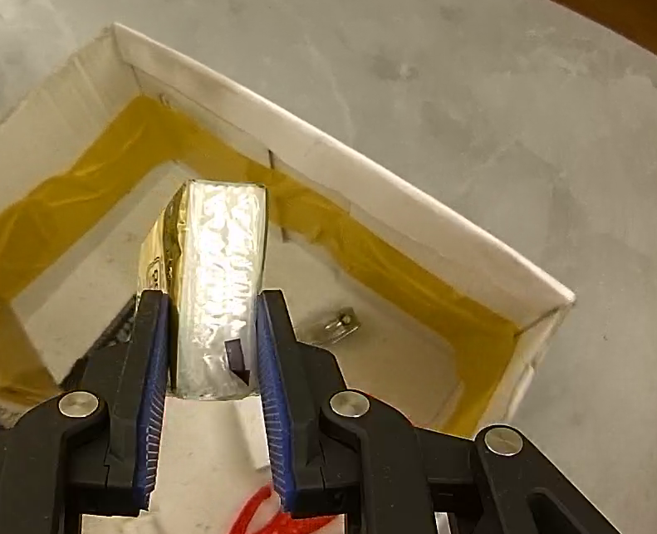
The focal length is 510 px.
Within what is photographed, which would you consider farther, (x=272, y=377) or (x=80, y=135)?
(x=80, y=135)

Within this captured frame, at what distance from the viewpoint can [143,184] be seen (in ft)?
0.955

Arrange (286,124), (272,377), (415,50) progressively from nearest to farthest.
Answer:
(272,377), (286,124), (415,50)

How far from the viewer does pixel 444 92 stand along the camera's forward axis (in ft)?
1.091

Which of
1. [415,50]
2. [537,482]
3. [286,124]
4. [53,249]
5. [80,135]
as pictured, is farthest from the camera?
[415,50]

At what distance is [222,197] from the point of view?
0.394ft

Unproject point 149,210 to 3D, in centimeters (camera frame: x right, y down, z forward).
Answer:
(-10.7, -3.3, 29.5)

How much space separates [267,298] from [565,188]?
0.854 ft

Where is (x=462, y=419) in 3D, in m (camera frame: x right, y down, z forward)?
(0.061, 0.068, 0.215)

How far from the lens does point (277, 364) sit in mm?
99

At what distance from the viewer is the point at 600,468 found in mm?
248

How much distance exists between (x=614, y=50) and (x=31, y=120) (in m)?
0.422

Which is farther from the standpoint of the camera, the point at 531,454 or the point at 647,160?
the point at 647,160

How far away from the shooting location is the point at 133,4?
368 mm

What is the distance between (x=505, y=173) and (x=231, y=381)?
0.821 ft

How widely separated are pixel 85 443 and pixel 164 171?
0.817ft

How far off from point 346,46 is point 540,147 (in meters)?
0.156

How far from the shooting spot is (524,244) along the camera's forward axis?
0.967ft

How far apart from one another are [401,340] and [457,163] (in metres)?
0.118

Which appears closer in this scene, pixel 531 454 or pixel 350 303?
pixel 531 454

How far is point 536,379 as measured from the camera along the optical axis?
0.268 meters

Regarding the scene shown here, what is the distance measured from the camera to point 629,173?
1.024ft

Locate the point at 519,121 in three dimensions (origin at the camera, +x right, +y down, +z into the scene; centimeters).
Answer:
(13.5, -9.2, 32.6)
